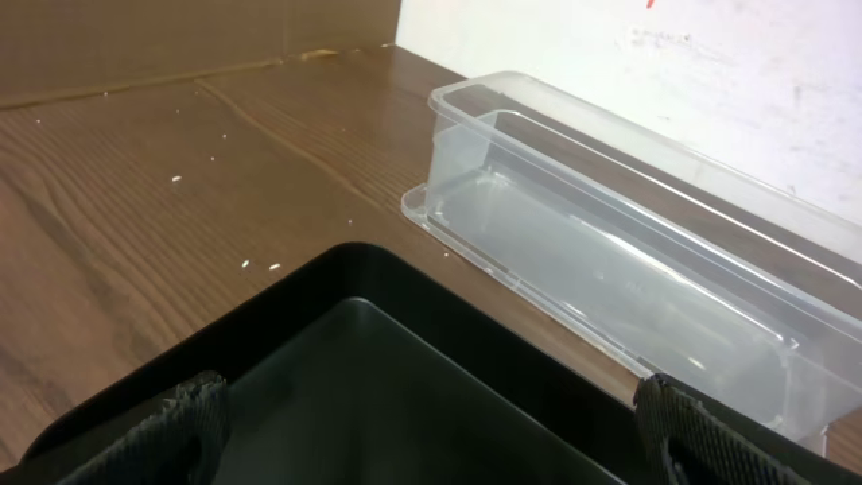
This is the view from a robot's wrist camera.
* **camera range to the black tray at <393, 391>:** 23.9 centimetres.
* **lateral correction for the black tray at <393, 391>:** Left.
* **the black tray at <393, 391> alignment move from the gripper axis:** 2.1 centimetres to the left, then 10.6 centimetres down.
